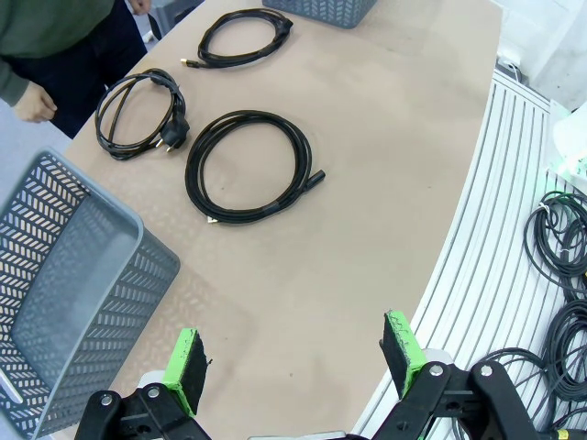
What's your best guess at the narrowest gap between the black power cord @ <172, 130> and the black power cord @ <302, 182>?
Around 12 mm

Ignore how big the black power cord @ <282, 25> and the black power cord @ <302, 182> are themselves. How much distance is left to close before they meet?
Around 97 mm

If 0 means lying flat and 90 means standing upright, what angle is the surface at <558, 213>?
Around 5°

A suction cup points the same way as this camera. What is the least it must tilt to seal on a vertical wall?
Around 71°

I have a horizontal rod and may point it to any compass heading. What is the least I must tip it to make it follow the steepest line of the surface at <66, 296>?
Around 1°

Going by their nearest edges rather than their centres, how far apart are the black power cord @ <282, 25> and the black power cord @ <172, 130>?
Around 35 mm

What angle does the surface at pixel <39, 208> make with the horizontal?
Around 88°

